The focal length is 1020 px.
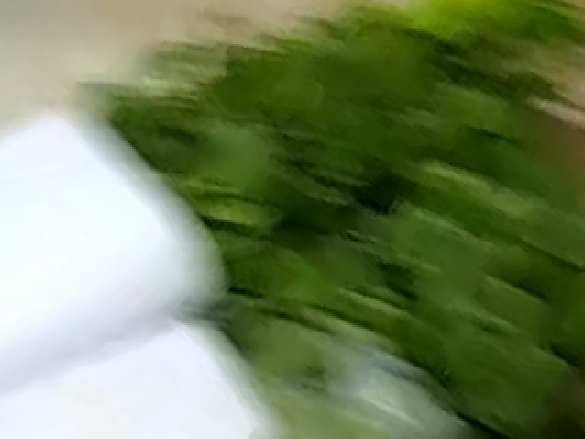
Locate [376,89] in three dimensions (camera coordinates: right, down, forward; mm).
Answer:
(62, -97, 757)

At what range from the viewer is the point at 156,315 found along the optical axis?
0.617 m

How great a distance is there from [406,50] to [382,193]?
130 mm

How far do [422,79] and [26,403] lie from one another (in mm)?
378

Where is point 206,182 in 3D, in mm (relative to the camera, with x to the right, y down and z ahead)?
(-57, -24, 679)

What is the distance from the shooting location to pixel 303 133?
72.6cm

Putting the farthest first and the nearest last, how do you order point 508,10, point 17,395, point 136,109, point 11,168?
point 508,10 → point 136,109 → point 11,168 → point 17,395

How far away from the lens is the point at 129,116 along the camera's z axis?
71.7 cm

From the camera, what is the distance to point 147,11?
180.2 centimetres

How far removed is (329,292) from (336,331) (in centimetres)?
2.4

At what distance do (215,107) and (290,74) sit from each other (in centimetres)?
6.0

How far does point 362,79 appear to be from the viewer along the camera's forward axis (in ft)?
2.468

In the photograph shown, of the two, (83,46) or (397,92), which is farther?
(83,46)

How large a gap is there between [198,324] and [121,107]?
18.0cm

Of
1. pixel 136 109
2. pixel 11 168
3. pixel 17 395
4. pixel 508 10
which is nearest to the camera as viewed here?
pixel 17 395

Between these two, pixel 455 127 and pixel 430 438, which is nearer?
pixel 430 438

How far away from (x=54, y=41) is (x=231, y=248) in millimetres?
1216

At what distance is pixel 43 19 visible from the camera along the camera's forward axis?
1.713m

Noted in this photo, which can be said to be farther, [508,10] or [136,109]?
[508,10]

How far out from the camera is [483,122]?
814 mm

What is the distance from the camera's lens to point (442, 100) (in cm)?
78.0

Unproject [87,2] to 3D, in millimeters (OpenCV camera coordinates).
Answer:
(-352, -370, 1726)

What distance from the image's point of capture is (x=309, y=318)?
620 mm
